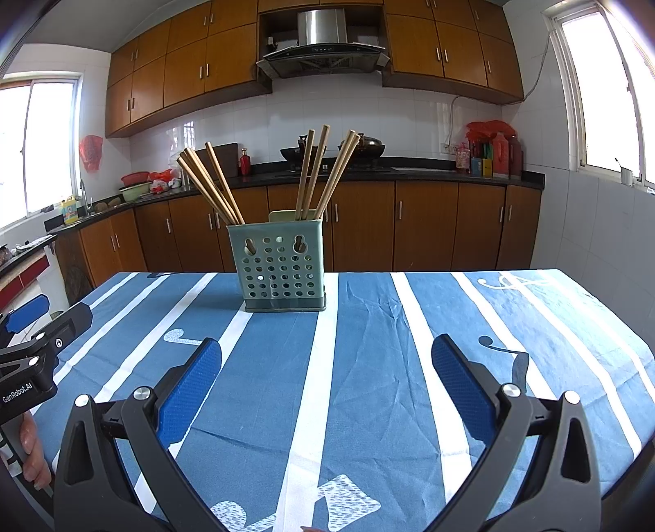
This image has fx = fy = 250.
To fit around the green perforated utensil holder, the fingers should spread 12.7 cm.
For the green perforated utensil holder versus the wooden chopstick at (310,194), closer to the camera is the wooden chopstick.
